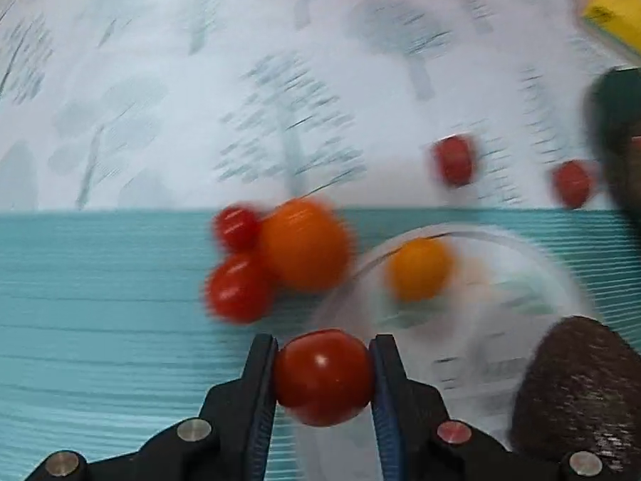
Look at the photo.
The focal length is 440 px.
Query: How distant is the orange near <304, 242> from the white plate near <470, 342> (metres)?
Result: 0.107 m
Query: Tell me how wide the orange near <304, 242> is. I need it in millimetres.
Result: Something like 45 mm.
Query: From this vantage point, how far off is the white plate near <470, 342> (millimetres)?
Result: 222 mm or so.
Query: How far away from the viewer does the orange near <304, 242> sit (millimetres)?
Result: 194 mm or so.
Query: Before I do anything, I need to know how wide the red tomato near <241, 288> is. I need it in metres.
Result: Around 0.032 m, I'd say.
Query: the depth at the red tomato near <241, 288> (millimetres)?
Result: 195 mm, roughly.
